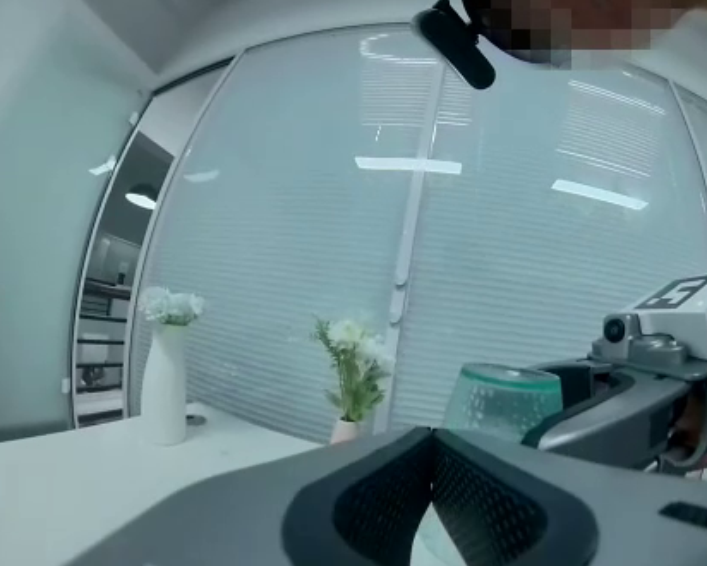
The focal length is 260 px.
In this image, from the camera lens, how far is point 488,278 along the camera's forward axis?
0.60 metres

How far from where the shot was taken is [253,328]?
78.3cm

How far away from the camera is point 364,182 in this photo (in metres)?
0.77

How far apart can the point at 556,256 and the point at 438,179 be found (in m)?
0.40

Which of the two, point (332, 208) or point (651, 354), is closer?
point (651, 354)

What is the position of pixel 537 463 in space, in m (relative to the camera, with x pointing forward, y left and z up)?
(0.050, -0.050, -0.052)

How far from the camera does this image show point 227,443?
0.50 meters

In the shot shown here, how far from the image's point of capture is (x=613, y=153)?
535mm

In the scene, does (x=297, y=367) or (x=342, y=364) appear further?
(x=297, y=367)

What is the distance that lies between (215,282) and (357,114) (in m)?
0.74

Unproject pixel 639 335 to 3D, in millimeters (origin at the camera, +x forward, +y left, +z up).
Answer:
(100, -183, -31)

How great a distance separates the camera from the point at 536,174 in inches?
24.03

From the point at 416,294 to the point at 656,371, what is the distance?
0.57m

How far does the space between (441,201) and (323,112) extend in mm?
583

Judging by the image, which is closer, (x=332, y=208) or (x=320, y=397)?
(x=320, y=397)

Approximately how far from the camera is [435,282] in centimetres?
63.9

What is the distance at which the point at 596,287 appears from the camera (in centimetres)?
48.9

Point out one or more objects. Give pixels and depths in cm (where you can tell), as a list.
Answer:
- small plant (352, 373): 47.0 cm
- white vase (165, 373)
- cup (498, 398)
